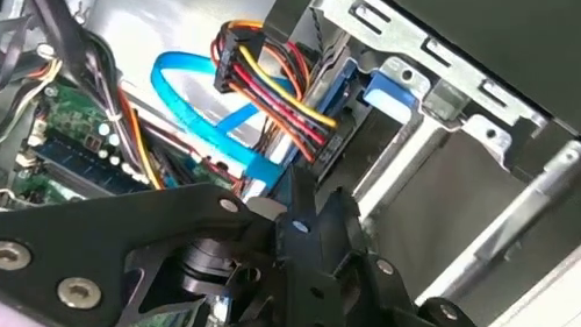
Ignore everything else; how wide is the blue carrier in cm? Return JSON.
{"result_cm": 1.1}
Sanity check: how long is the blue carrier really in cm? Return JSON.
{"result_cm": 1.8}
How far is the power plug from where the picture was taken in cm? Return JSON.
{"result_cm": 16.3}
